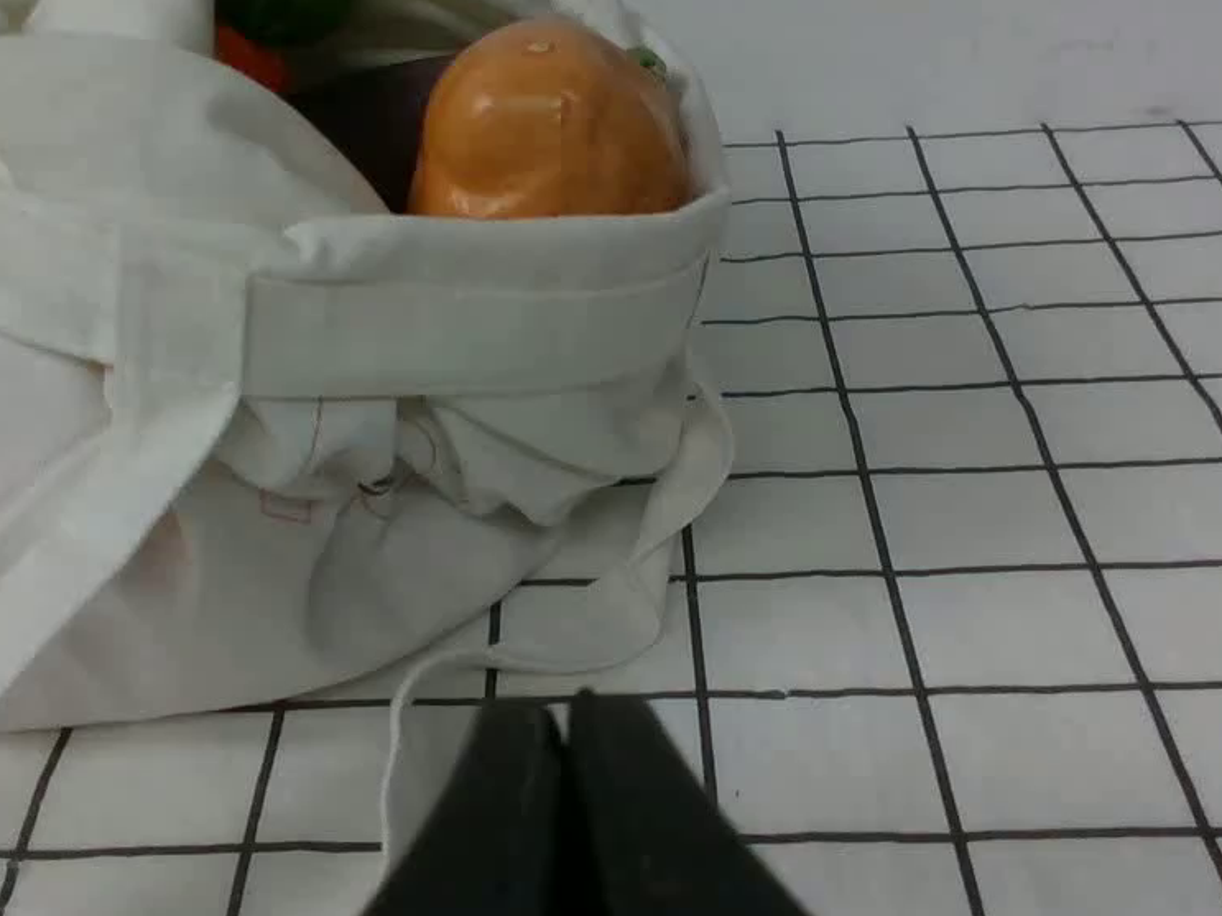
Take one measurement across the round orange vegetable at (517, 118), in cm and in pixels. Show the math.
True size: about 5.3 cm
Edges: (425, 121), (677, 113)
Apparent size = sqrt((677 - 425)^2 + (121 - 113)^2) = 252 px
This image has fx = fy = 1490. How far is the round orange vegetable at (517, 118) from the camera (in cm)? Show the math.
Depth = focal length * true size / apparent size = 1490 * 5.3 / 252 = 31.3 cm
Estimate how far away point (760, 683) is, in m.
0.340
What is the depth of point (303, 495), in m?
0.302
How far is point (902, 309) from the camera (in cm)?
47.2
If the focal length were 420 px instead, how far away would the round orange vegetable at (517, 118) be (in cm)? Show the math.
Depth = focal length * true size / apparent size = 420 * 5.3 / 252 = 8.8 cm
